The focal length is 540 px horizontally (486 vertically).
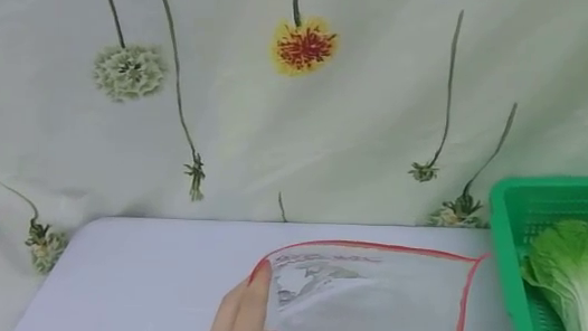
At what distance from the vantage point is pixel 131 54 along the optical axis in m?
0.550

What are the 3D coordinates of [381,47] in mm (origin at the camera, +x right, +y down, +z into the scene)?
(82, -122, 509)

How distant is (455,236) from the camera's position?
2.325 feet

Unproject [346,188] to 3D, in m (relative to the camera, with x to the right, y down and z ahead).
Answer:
(0.067, 0.032, 0.676)

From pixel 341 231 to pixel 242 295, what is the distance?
40.7 centimetres

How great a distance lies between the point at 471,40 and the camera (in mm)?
481

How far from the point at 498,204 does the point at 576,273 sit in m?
0.112

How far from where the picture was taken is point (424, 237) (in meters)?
0.717

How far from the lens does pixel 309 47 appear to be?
0.520 meters

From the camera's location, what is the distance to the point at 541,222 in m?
0.623

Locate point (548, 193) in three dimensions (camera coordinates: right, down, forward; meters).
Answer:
(0.303, 0.036, 0.631)

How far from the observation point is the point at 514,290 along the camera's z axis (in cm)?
50.9

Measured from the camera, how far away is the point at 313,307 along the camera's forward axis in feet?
2.049

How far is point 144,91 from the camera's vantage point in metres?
0.591
